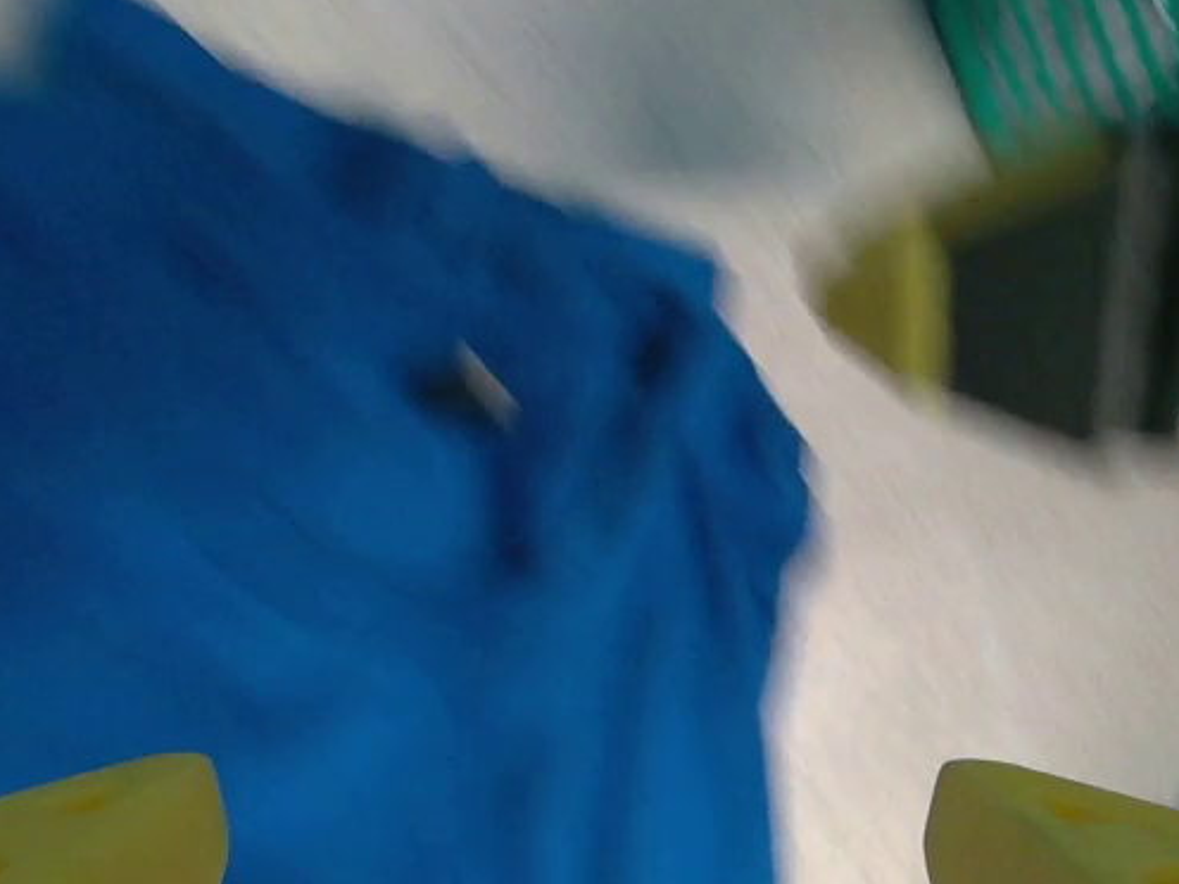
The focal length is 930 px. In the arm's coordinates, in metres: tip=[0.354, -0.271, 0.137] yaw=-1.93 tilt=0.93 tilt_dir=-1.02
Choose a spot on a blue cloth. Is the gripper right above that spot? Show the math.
Blue cloth: pixel (158, 481)
Going straight down, the gripper lands at: (206, 736)
Error right in the image ~ -0.012 m
Error up in the image ~ 0.050 m
Image right, in the arm's axes = (cos(yaw), sin(yaw)) = (cos(-1.93), sin(-1.93)) = (-0.352, -0.936)
Image up, in the arm's axes = (-sin(yaw), cos(yaw)) = (0.936, -0.352)
Move = error right * image right + error up * image up = -0.012 * (-0.352, -0.936) + 0.050 * (0.936, -0.352) = (0.051, -0.006) m
Target = tip + move = (0.354, -0.271) + (0.051, -0.006) = (0.405, -0.277) m
Distance to move = sqrt(0.051**2 + (-0.006)**2) = 0.051 m
Lined up (within 0.02 m)? 0.051 >= 0.02, so no
